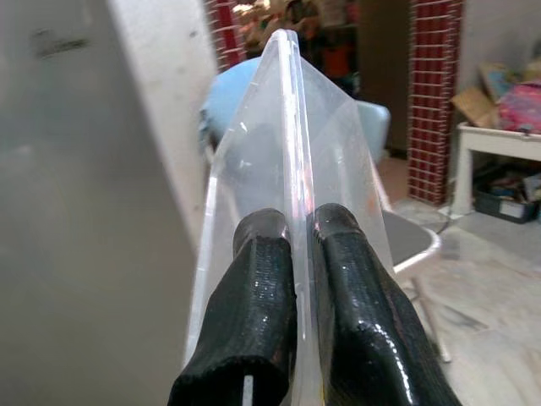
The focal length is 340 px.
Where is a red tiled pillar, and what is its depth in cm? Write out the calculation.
Position in the image: (228, 41)
Endpoints: (212, 36), (238, 31)
Span in the image = √((238 − 212)² + (36 − 31)²) = 26 px
True span ≈ 6.7 cm
Distance from the camera = focal length × true span / span in the image = 340 × 6.7 / 26 = 87.6 cm
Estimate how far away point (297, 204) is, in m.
0.092
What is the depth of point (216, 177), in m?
0.198
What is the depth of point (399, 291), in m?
0.065
